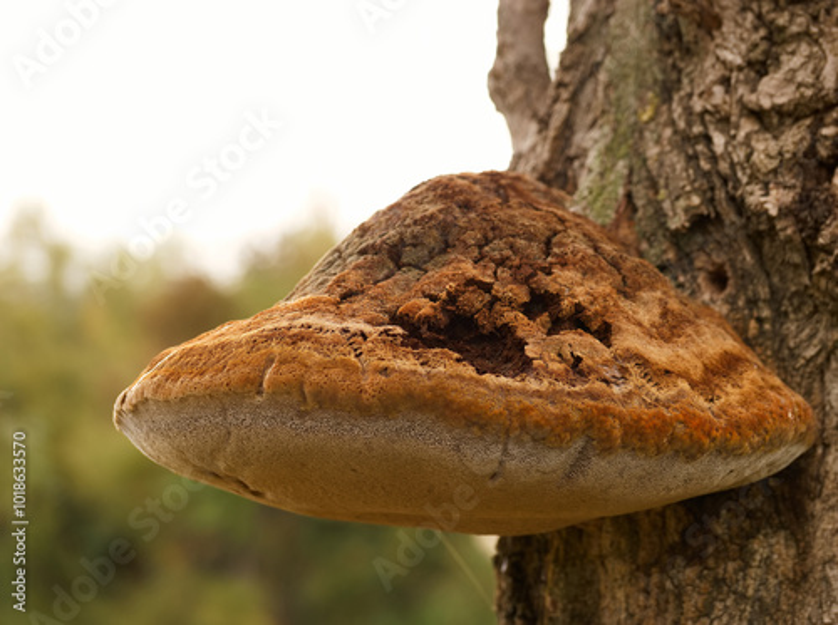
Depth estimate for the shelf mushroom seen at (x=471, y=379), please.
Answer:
13.2 in.
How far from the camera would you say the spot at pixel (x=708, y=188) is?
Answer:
18.5 in.
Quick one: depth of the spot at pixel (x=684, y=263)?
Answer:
18.5 in.
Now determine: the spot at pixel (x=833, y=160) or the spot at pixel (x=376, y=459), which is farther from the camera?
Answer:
The spot at pixel (x=833, y=160).
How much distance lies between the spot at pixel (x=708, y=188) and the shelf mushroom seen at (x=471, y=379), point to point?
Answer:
7.1 in.
